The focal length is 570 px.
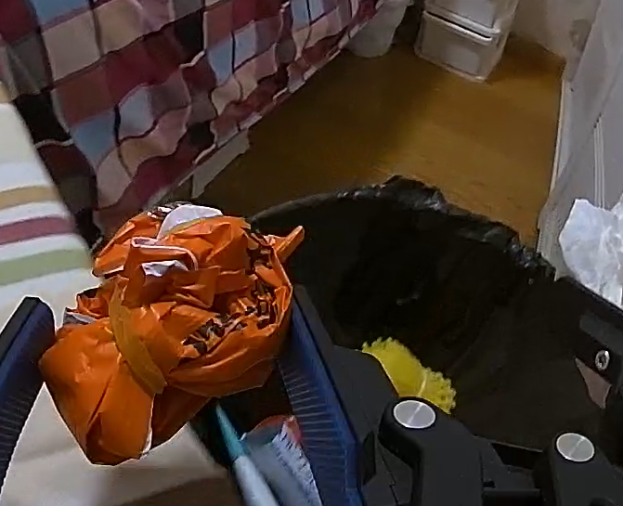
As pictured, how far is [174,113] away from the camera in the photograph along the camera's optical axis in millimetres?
698

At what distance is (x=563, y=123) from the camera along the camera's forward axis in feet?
5.47

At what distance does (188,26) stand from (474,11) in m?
1.29

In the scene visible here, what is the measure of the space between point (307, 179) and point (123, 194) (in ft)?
2.15

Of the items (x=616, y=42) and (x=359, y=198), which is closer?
(x=359, y=198)

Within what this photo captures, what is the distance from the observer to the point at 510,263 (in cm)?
37.0

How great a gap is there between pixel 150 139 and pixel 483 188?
95.3cm

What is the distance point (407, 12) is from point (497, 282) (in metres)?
1.63

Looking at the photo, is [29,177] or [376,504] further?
[29,177]

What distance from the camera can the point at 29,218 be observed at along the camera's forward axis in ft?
0.69

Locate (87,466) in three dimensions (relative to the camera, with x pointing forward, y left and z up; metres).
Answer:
(0.149, 0.061, -0.064)

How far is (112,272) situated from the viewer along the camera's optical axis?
0.348 ft

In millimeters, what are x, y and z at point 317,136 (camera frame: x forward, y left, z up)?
(1389, -17, 282)

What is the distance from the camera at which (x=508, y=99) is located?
5.700 feet

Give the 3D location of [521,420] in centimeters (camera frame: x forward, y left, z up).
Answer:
(34.7, -14.2, -11.0)

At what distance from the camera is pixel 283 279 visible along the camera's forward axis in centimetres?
11.4

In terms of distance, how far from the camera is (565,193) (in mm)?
1171

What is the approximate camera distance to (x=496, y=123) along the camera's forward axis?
5.318 ft

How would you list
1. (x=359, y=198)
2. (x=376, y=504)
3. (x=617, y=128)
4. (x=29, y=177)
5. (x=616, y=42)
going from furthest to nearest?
(x=616, y=42) → (x=617, y=128) → (x=359, y=198) → (x=29, y=177) → (x=376, y=504)

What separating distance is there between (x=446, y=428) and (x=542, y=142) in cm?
169.8

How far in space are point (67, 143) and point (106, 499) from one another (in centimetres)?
47.3

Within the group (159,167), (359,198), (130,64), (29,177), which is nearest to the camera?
(29,177)
